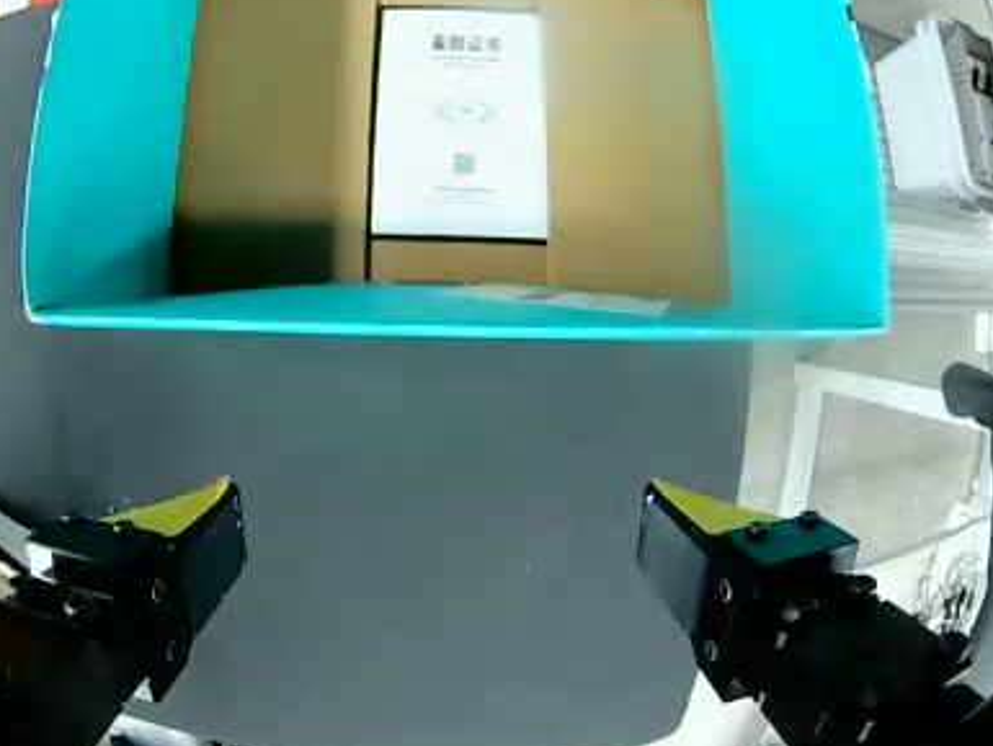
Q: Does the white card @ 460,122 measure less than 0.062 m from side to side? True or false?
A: false
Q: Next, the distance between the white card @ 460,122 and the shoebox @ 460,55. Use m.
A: Straight line: 0.050 m.
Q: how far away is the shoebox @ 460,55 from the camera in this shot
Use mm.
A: About 347 mm.
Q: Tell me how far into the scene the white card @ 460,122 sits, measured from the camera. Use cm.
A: Close to 34.7 cm.
